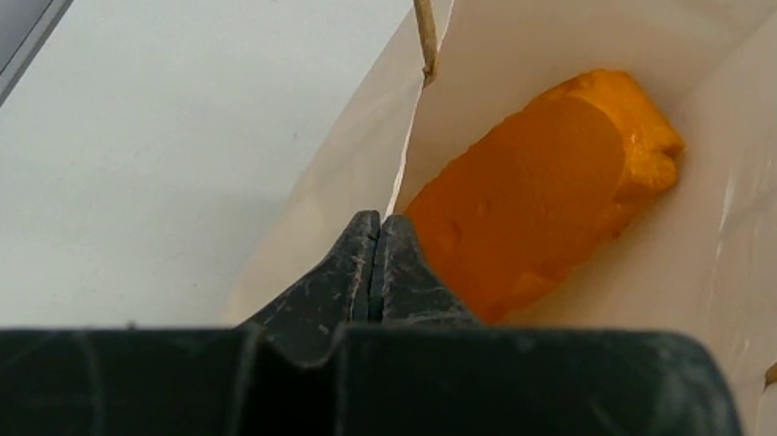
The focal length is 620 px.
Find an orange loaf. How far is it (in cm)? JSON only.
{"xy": [545, 188], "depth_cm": 30.2}
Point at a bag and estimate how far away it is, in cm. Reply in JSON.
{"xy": [671, 11], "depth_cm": 27.2}
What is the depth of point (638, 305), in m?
0.268
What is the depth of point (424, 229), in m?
0.355
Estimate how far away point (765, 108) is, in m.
0.242
